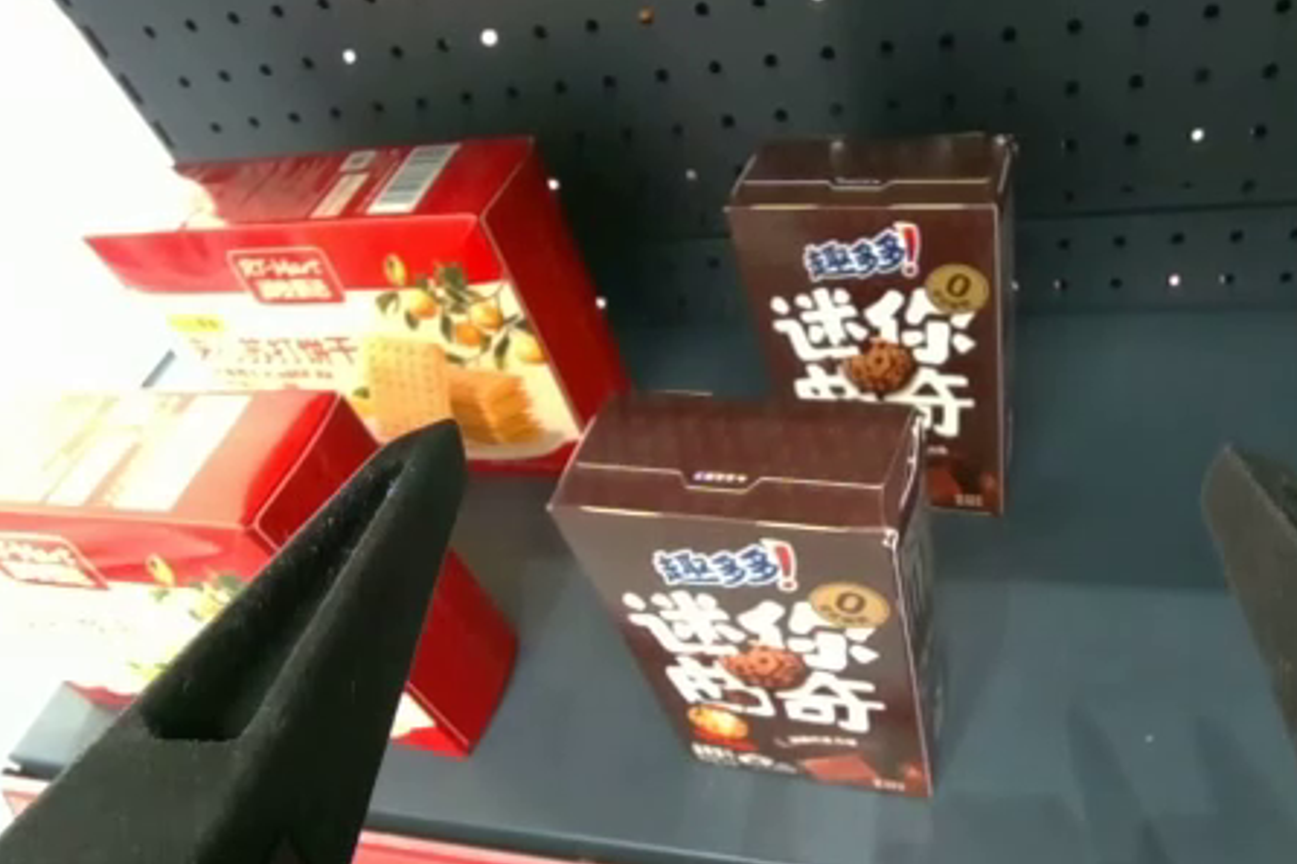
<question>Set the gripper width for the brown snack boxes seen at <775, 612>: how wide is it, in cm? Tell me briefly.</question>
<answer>Somewhere near 8.8 cm.</answer>
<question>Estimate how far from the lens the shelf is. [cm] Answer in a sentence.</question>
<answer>That's 37.9 cm.</answer>
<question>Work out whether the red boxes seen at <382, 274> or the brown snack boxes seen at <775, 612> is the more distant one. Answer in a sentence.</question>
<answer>The red boxes lie farther out.</answer>
